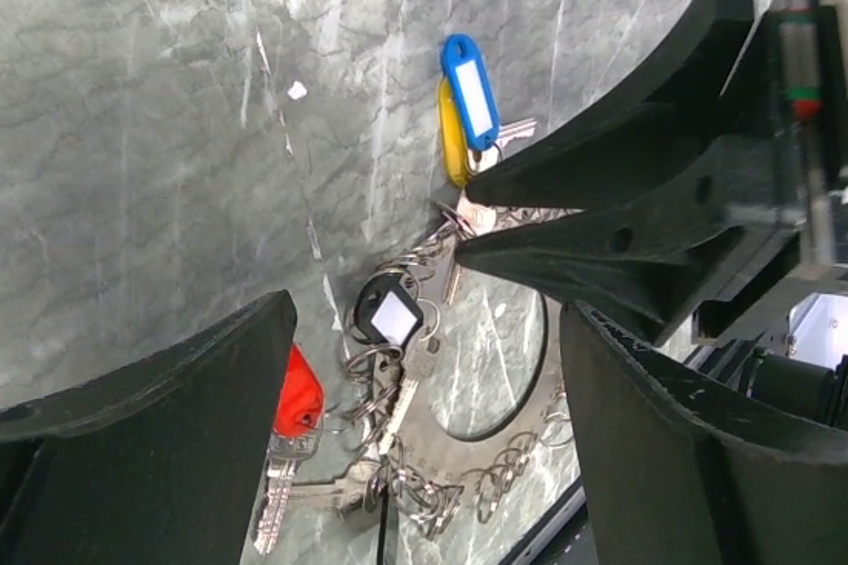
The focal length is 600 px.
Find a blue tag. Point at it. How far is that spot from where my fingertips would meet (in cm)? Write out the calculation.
Where the fingertips would meet: at (423, 308), depth ≈ 14.9 cm
Blue tag: at (465, 70), depth ≈ 24.6 cm
Forward = object depth - fingertip depth = 24.6 - 14.9 = 9.7 cm
Right of the fingertips ≈ 1.3 cm
Down from the fingertips ≈ -8.5 cm
Distance = sqrt(forward^2 + right^2 + down^2) = sqrt(9.7^2 + 1.3^2 + (-8.5)^2) = 13.0 cm
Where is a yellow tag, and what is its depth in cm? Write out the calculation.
Location: (454, 143)
Opposite edges: (444, 77), (459, 185)
Apparent span = sqrt((459 - 444)^2 + (185 - 77)^2) = 109 px
Real span ≈ 4.5 cm
Distance from the camera = focal length * real span / apparent span = 600 * 4.5 / 109 = 24.8 cm
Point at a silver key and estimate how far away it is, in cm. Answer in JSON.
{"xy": [287, 451], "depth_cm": 21.4}
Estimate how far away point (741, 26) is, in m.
0.150
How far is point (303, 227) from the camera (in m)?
0.209
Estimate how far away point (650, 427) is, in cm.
8.2
